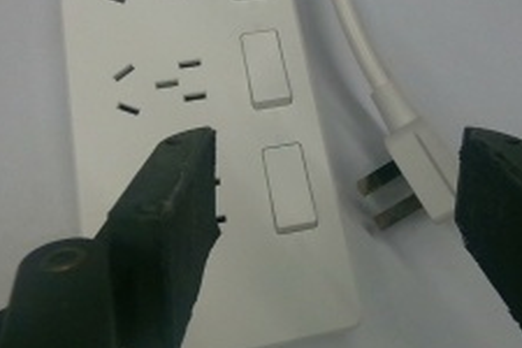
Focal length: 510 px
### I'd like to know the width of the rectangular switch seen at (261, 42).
1.3 centimeters

